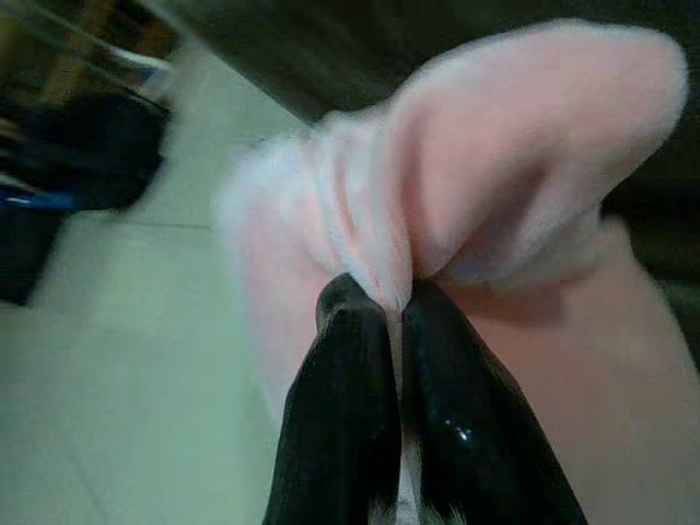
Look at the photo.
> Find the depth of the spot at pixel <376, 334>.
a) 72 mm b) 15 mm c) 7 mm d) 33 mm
a) 72 mm
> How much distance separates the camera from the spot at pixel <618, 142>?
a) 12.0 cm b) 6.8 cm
b) 6.8 cm
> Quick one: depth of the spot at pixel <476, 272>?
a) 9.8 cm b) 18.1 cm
a) 9.8 cm
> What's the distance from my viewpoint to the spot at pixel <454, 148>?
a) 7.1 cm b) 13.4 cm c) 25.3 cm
a) 7.1 cm
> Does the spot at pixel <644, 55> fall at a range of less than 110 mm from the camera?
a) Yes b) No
a) Yes
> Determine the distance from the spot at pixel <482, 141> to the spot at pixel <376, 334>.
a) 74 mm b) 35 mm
b) 35 mm
